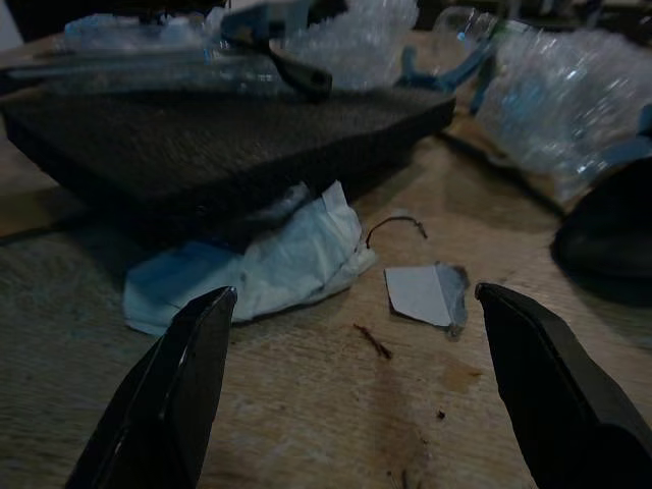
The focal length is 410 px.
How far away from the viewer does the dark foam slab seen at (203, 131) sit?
About 177 millimeters
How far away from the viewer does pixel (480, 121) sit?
About 266 millimeters
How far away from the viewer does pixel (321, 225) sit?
About 166 millimeters
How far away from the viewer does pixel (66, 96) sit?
About 207 millimeters
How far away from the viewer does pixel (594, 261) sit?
About 185 millimeters
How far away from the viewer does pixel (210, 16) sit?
About 249 millimeters
